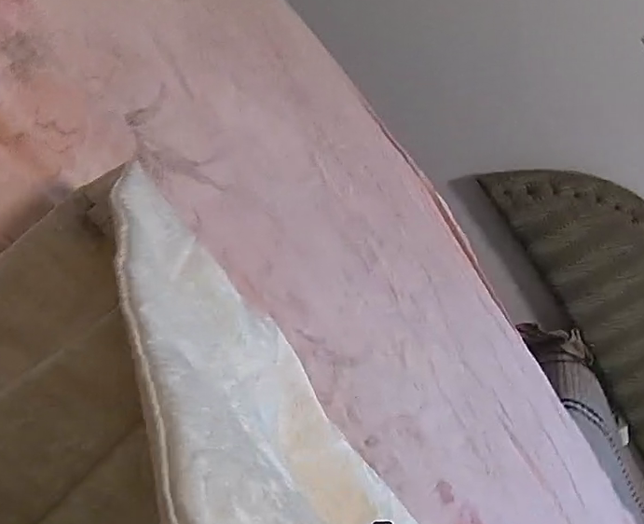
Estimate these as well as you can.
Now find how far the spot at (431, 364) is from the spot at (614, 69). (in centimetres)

125 centimeters.

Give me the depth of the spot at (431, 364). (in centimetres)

40 centimeters.

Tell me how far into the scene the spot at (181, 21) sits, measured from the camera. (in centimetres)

38 centimeters.

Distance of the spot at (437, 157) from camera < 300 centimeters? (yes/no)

Yes.

